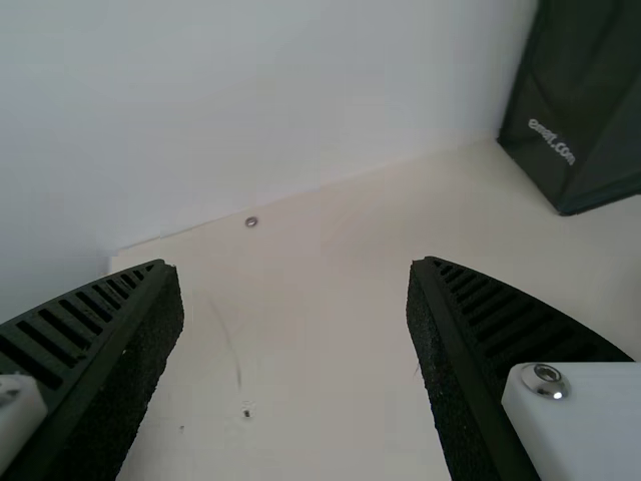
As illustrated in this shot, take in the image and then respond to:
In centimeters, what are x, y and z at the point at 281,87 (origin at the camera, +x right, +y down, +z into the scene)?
(-3.5, -13.4, 35.7)

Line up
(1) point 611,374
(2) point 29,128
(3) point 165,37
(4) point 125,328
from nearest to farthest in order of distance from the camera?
(1) point 611,374
(4) point 125,328
(3) point 165,37
(2) point 29,128

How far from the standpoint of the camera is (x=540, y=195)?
1.395ft

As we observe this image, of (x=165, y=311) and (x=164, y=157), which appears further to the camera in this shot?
(x=164, y=157)

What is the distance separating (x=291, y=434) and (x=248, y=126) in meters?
0.281

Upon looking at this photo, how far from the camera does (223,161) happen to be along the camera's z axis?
15.88 inches

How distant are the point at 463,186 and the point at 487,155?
58mm

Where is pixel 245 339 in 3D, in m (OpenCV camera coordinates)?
(-0.072, 0.101, 0.377)

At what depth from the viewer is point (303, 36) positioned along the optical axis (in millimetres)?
326

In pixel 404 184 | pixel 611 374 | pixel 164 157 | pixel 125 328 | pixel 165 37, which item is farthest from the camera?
pixel 404 184

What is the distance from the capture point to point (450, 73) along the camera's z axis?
39.6cm

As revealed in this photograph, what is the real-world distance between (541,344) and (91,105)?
1.183 ft

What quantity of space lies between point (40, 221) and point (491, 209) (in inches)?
18.62

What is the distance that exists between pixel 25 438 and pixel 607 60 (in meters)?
0.404

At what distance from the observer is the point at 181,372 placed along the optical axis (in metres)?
0.367

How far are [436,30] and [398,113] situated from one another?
88 mm

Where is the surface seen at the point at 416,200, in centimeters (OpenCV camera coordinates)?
(10.8, -3.8, 44.2)

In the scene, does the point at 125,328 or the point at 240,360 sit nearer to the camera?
the point at 125,328

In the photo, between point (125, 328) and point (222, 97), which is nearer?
point (125, 328)

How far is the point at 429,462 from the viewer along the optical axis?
0.301 m

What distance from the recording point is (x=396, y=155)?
18.27 inches

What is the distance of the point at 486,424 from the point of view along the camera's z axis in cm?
6.6

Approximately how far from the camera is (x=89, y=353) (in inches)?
3.13
